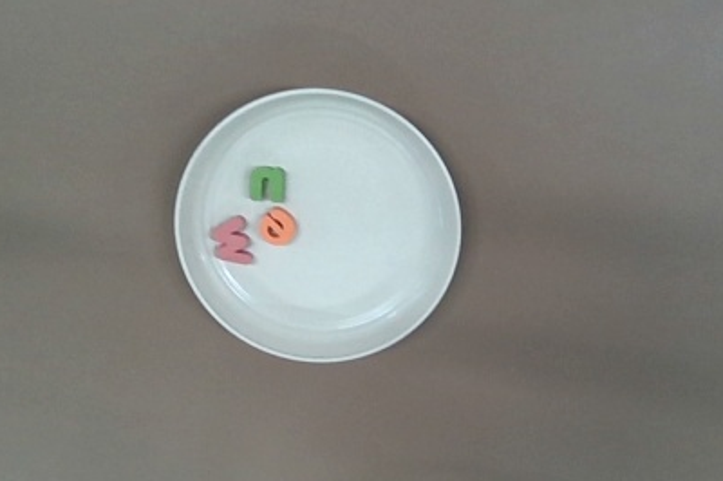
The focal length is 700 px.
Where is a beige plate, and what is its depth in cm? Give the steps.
Position in the image: (320, 226)
Opposite edges: (174, 226), (461, 226)
Size in the image = 461 - 174 = 287 px
Real size: about 19.9 cm
Distance from the camera = focal length * real size / size in the image = 700 * 19.9 / 287 = 48.5 cm
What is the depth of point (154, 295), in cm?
53.2
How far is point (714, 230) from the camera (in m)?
0.51
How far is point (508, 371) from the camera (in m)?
0.55
